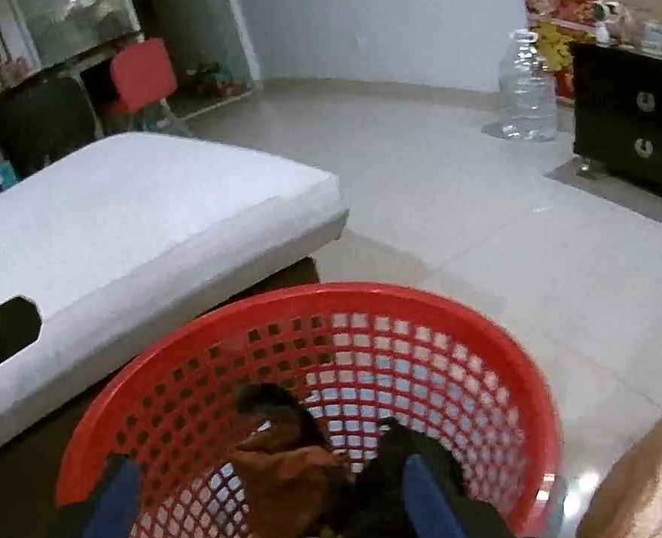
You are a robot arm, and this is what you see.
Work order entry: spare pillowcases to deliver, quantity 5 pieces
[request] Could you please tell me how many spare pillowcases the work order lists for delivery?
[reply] 5 pieces
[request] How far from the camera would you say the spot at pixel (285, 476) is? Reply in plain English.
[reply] The camera is 9.1 inches from the spot at pixel (285, 476).
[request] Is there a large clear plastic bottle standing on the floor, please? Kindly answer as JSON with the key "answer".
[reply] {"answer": "yes"}
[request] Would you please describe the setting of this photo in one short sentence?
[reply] This is an indoor room with a shiny, pale tiled floor.
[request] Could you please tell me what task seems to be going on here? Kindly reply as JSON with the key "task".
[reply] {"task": "handling crumpled, cloth-like items in a basket"}
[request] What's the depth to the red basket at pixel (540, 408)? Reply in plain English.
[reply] 6.2 inches.
